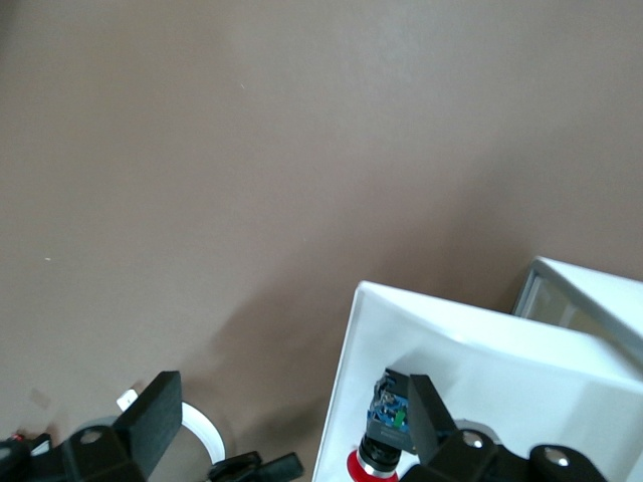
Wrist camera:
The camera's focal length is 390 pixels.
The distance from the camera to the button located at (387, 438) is 10.8 inches.
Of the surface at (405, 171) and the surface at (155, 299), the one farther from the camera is the surface at (155, 299).
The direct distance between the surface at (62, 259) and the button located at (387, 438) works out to 17.0 inches.
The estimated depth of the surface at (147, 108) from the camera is 15.9 inches.
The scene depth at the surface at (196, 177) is 16.4 inches.
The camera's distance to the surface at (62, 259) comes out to 18.6 inches.
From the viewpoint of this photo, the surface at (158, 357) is 19.3 inches away.
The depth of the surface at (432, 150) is 14.6 inches.
